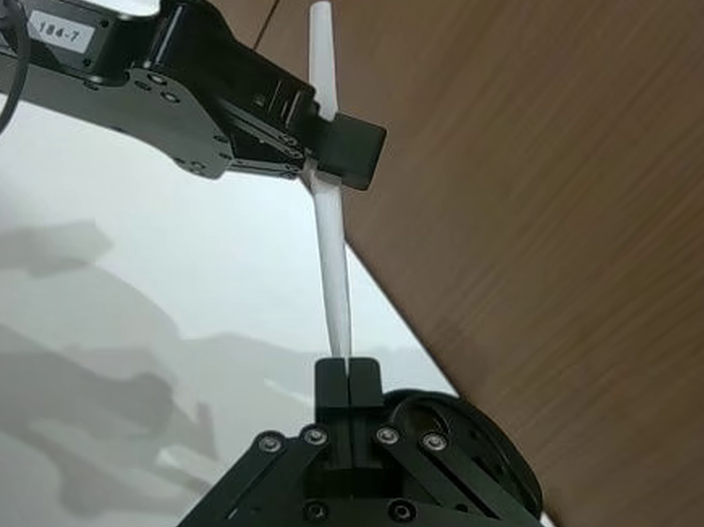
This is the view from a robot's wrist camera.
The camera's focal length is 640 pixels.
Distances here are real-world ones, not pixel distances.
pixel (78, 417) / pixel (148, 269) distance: 0.117 metres
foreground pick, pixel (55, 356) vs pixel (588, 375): pixel (55, 356)
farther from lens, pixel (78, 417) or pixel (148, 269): pixel (148, 269)
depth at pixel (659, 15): 0.359 metres
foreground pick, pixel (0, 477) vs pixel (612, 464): pixel (0, 477)
